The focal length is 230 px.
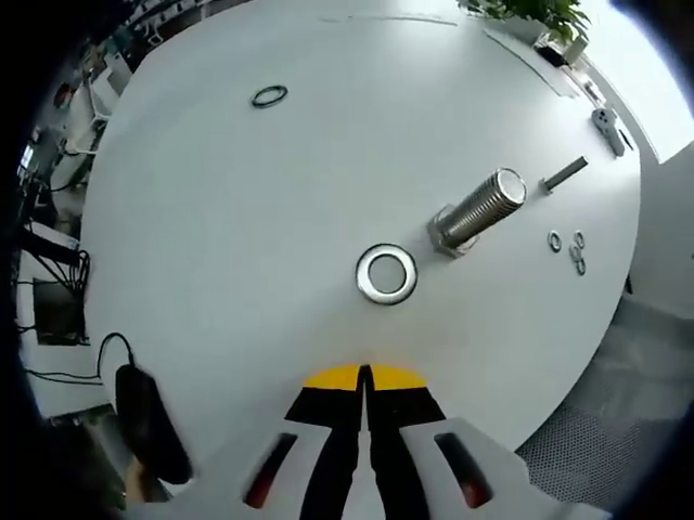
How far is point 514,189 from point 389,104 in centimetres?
14.1

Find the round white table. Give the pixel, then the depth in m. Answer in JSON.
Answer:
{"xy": [216, 195], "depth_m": 0.134}

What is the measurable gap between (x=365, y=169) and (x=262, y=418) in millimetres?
176

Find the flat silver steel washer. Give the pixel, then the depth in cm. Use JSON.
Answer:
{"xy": [385, 272], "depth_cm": 13.2}

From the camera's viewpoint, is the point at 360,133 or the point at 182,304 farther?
the point at 360,133

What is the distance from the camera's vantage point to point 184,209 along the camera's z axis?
0.428ft

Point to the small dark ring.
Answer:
[269, 95]

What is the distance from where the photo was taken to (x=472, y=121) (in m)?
0.168

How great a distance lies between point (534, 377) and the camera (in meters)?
0.124

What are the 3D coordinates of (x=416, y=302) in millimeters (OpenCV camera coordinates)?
(33, 24, 130)

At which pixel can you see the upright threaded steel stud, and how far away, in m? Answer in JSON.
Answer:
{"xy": [477, 210], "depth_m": 0.093}

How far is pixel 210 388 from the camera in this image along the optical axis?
0.353 ft

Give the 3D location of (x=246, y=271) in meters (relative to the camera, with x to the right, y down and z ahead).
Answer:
(-0.068, 0.006, 0.126)

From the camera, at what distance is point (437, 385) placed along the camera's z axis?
120 mm

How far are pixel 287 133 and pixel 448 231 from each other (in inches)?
5.29

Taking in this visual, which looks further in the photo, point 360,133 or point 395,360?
point 360,133

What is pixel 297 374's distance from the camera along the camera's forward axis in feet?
0.381

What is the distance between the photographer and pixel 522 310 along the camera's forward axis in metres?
0.134

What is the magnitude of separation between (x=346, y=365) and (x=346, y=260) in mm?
60

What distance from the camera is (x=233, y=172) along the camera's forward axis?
139 mm

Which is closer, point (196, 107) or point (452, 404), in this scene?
point (452, 404)
